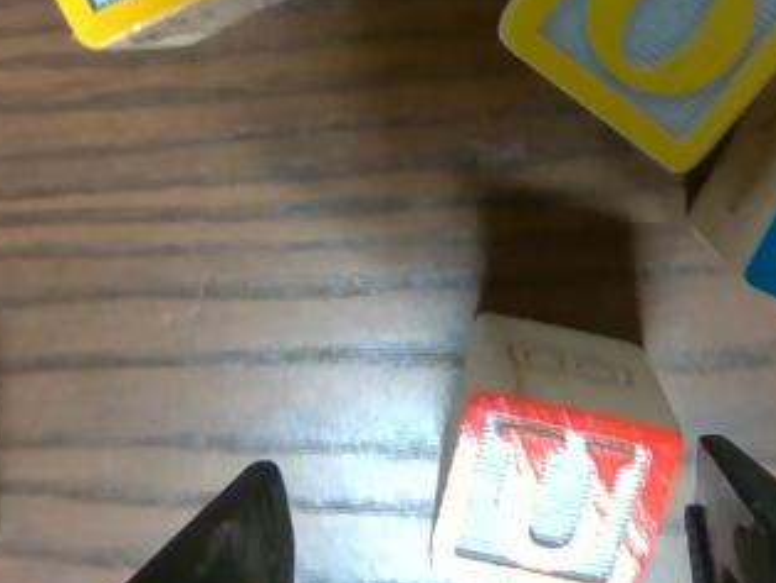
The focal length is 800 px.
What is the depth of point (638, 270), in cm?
13.3
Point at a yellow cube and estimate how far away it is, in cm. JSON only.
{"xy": [666, 8], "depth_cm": 9.4}
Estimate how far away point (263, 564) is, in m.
0.09
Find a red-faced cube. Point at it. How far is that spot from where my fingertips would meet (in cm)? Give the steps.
Where the fingertips would meet: pixel (466, 522), depth ≈ 9.5 cm
Red-faced cube: pixel (562, 475), depth ≈ 10.9 cm
Ahead = object depth − fingertip depth = 10.9 − 9.5 = 1.4 cm
Right of the fingertips ≈ 1.3 cm
Down from the fingertips ≈ -0.1 cm
Total distance = √(ahead² + right² + down²) = √(1.4² + 1.3² + (-0.1)²) = 1.9 cm
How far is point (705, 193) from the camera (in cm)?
12.6
